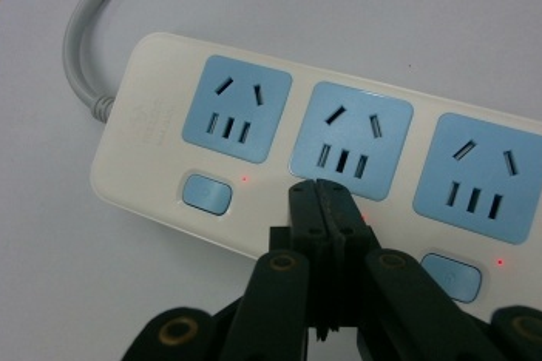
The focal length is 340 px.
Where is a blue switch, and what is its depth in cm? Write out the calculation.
Pixel: (207, 192)
Endpoints: (201, 208), (212, 179)
Apparent span = sqrt((212 - 201)^2 + (208 - 179)^2) = 31 px
Real span ≈ 1.1 cm
Distance from the camera = focal length * real span / apparent span = 340 * 1.1 / 31 = 12.1 cm
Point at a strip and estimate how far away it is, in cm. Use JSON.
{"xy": [153, 116], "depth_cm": 12.7}
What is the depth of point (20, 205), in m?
0.17
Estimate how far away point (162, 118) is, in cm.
12.6
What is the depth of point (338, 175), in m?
0.11
